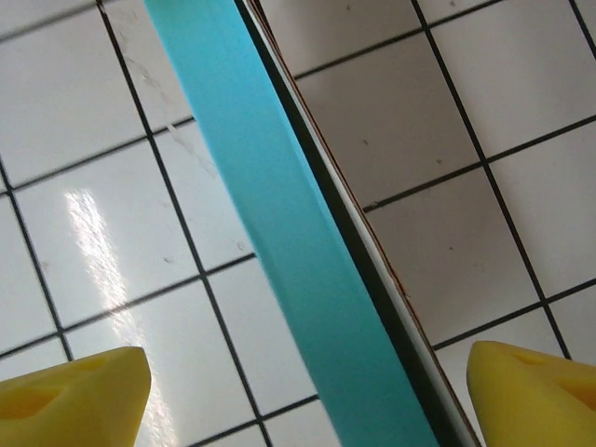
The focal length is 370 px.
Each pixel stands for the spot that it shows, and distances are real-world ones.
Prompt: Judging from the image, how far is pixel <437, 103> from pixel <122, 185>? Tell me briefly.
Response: Roughly 0.217 m.

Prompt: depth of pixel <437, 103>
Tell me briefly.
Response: Depth: 0.246 m.

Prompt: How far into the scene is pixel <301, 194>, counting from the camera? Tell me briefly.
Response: Maybe 0.104 m.

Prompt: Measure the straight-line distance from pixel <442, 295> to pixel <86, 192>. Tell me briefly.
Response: It comes to 0.245 m.

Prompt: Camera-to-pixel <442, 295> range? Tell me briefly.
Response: Roughly 0.239 m.

